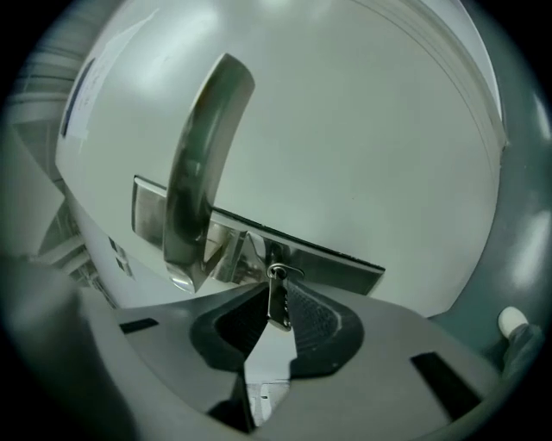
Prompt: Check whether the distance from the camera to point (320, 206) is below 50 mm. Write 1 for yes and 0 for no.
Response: 0

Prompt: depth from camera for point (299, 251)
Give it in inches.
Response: 5.4 in

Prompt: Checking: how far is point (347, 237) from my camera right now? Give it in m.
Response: 0.133 m

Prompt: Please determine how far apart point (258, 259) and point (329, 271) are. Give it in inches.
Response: 3.4 in

